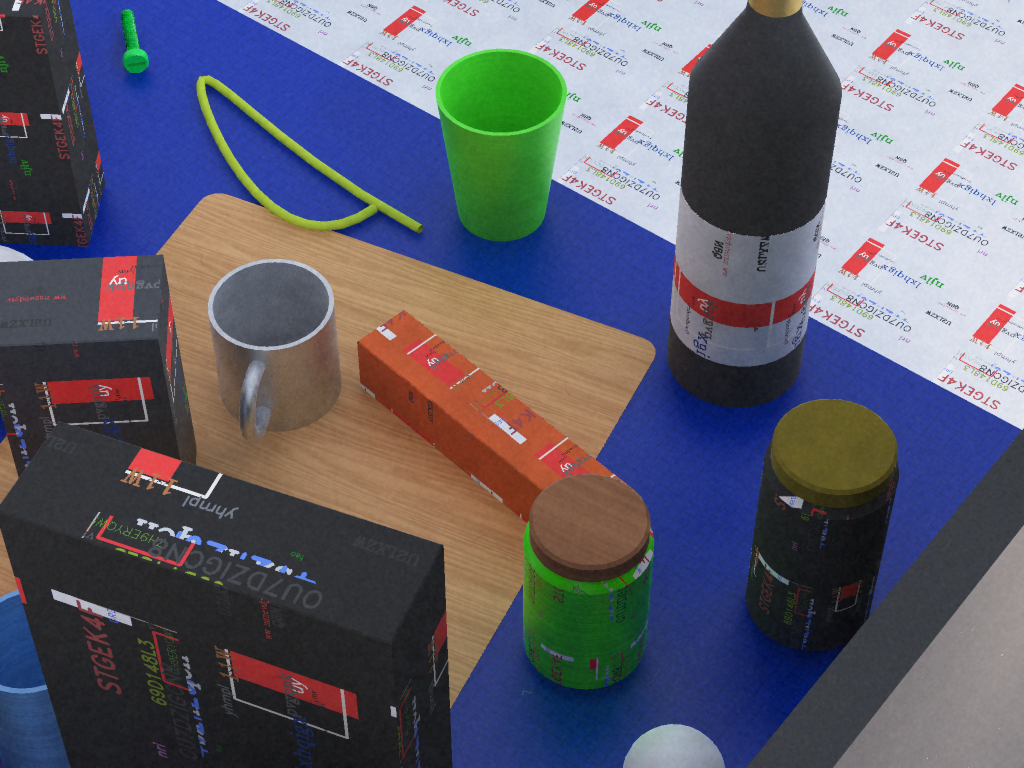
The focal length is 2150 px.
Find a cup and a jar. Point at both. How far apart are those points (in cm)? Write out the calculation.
Cup: at (501, 163), depth ~ 141.2 cm
Jar: at (821, 523), depth ~ 115.9 cm
Gap in the image plane ~ 28.1 cm
Depth gap = 141.2 - 115.9 = 25.3 cm
Distance = sqrt(gap in the image plane**2 + depth gap**2) = sqrt(28.1**2 + 25.3**2) = 37.8 cm
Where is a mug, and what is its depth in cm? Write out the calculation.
Position in the image: (270, 319)
Edges: (264, 260), (290, 430)
Span in the image = sqrt((290 - 264)**2 + (430 - 260)**2) = 172 px
True span ~ 10.9 cm
Distance = focal length * true span / span in the image = 2150 * 10.9 / 172 = 136.2 cm
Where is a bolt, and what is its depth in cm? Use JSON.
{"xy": [133, 53], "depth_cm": 158.2}
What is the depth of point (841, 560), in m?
1.18
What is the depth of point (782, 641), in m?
1.25
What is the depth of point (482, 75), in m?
1.46
